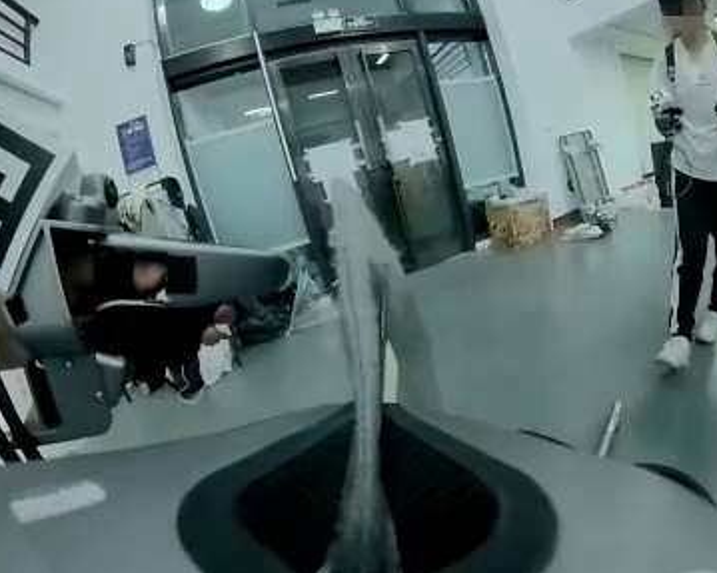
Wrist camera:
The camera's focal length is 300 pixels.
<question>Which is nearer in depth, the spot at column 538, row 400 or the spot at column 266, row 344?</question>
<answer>the spot at column 538, row 400</answer>
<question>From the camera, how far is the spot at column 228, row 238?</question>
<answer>2.84 m</answer>
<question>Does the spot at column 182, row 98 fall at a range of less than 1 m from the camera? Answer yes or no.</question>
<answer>no</answer>
